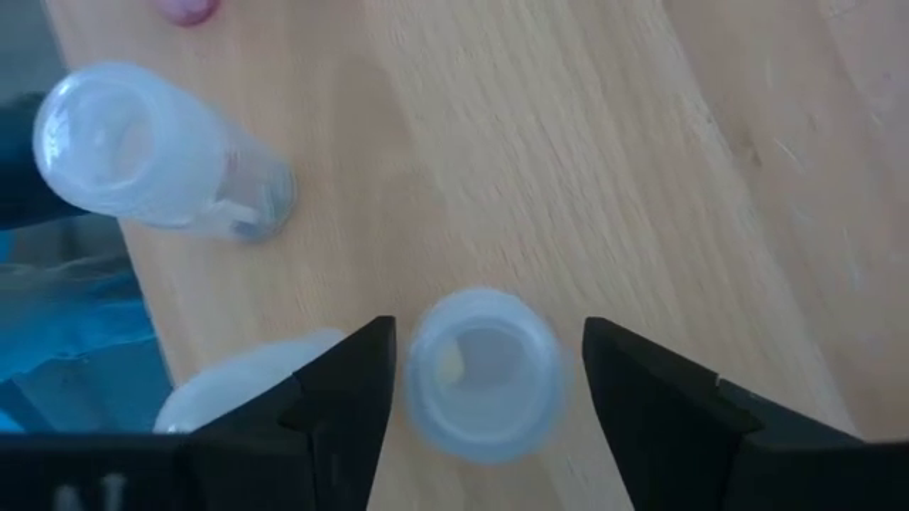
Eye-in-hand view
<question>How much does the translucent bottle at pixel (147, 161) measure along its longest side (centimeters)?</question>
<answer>6.9</answer>
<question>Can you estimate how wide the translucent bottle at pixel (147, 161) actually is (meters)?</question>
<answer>0.030</answer>
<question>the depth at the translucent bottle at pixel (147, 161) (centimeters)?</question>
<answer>9.2</answer>
